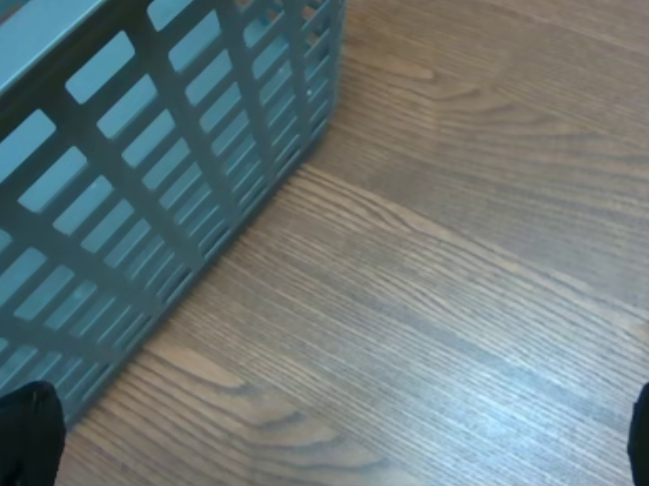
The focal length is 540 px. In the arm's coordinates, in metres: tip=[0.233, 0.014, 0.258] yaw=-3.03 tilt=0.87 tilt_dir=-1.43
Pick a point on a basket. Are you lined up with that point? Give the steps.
Basket: pixel (70, 173)
Spot straight below the gripper: (347, 445)
Gap right in the picture ≈ -0.095 m
Gap up in the picture ≈ 0.083 m
Picture right, in the arm's axes = (cos(yaw), sin(yaw)) = (cos(-3.03), sin(-3.03)) = (-0.994, -0.111)
Picture up, in the arm's axes = (-sin(yaw), cos(yaw)) = (0.111, -0.994)
Move = gap right * picture right + gap up * picture up = -0.095 * (-0.994, -0.111) + 0.083 * (0.111, -0.994) = (0.104, -0.072) m
New position = tip + move = (0.233, 0.014) + (0.104, -0.072) = (0.337, -0.058) m
Distance to move = sqrt(0.104^2 + (-0.072)^2) = 0.126 m
Lined up (within 0.02 m)? 0.126 >= 0.02, so no
